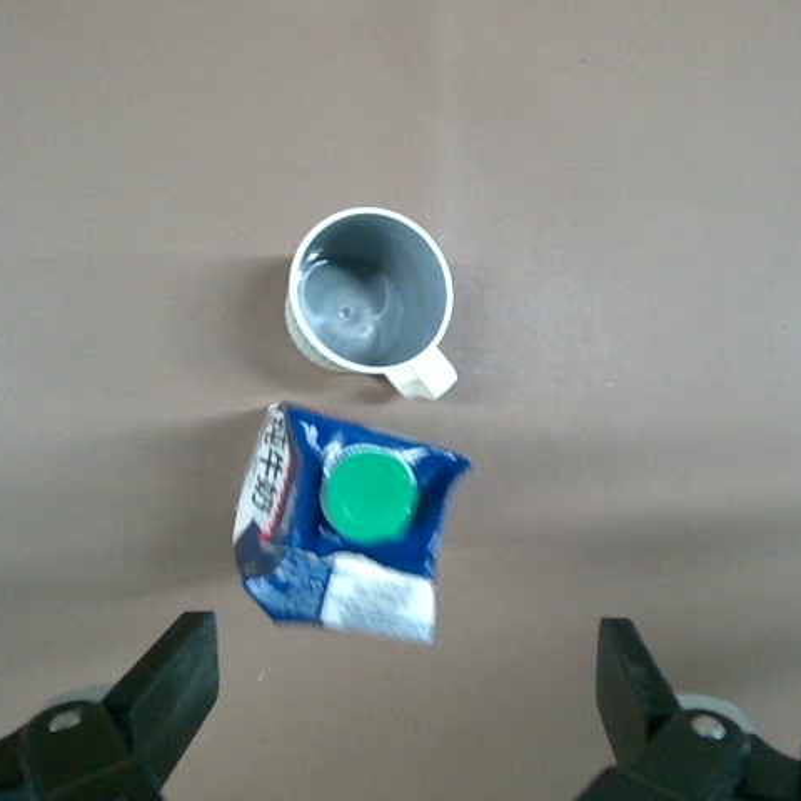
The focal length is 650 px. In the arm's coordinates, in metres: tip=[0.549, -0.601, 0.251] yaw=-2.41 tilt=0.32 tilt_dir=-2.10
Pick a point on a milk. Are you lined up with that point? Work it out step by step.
Milk: at (354, 524)
Where the gripper would land: (310, 511)
Offset right in the picture ≈ -0.006 m (as if seen from straight overhead; perspective puts the point's pixel right of the landing spot)
Offset up in the picture ≈ 0.025 m (as if seen from straight overhead; perspective puts the point's pixel below the landing spot)
Picture right, in the arm's axes = (cos(yaw), sin(yaw)) = (cos(-2.41), sin(-2.41)) = (-0.744, -0.668)
Picture up, in the arm's axes = (-sin(yaw), cos(yaw)) = (0.668, -0.744)
Move = offset right * picture right + offset up * picture up = -0.006 * (-0.744, -0.668) + 0.025 * (0.668, -0.744) = (0.021, -0.015) m
Goal = tip + move = (0.549, -0.601) + (0.021, -0.015) = (0.570, -0.616) m
Distance to move = sqrt(0.021^2 + (-0.015)^2) = 0.026 m
Lined up (within 0.02 m)? 0.026 >= 0.02, so no
